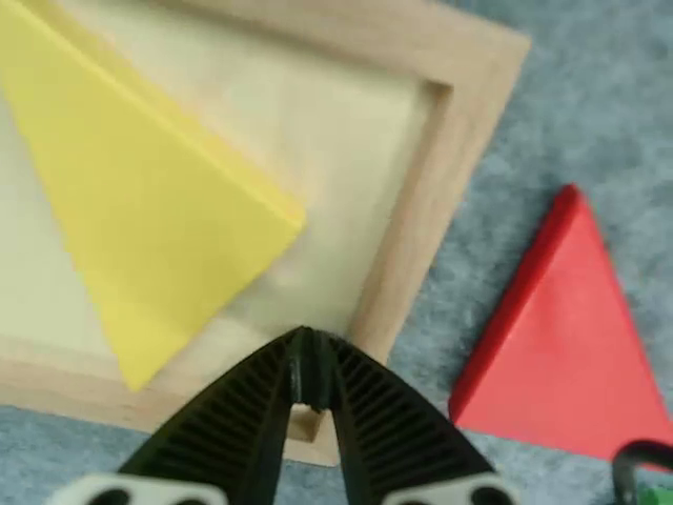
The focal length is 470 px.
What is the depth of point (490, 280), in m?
0.108
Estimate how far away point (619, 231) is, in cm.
9.9
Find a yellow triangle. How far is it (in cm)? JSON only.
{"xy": [171, 223], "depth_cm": 10.0}
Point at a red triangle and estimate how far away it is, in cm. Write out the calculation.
Position in the image: (557, 376)
Endpoints: (463, 371), (628, 310)
Size in pixels = √((628 - 463)² + (371 - 310)²) = 176 px
Actual size ≈ 4.1 cm
Distance from the camera = focal length × actual size / size in pixels = 470 × 4.1 / 176 = 10.9 cm
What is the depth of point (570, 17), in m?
0.076
